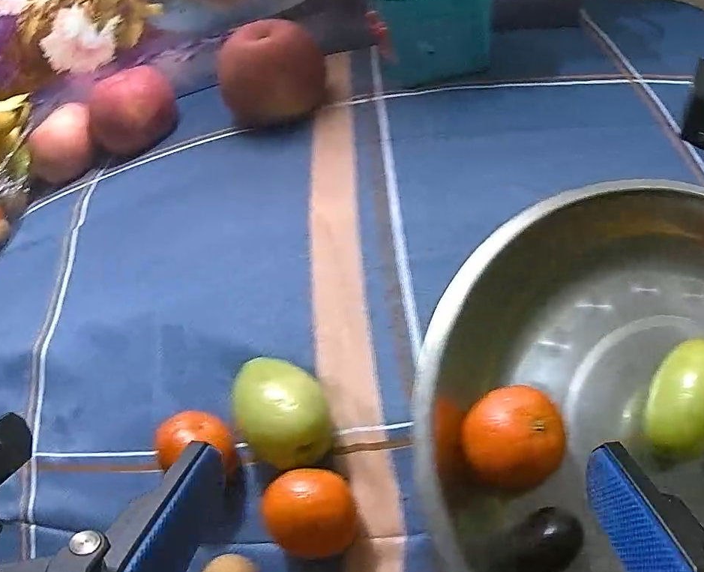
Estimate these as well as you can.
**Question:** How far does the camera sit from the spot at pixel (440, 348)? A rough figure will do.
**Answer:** around 0.17 m

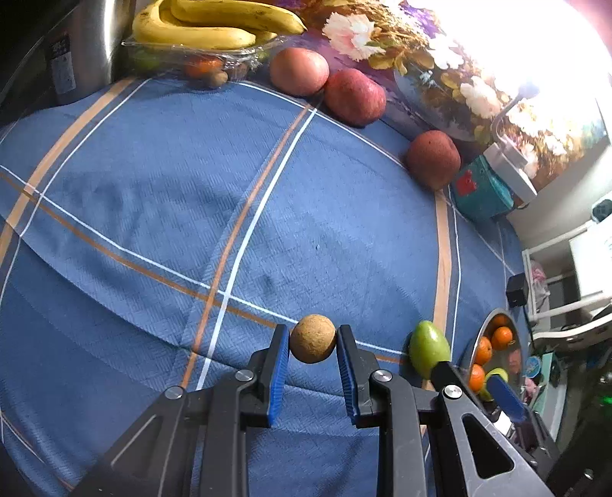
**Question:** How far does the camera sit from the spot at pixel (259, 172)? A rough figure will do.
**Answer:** around 0.18 m

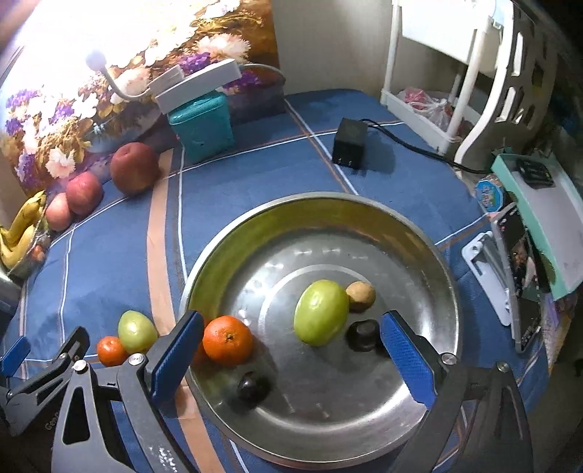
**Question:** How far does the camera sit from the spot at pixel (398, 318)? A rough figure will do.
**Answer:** around 0.10 m

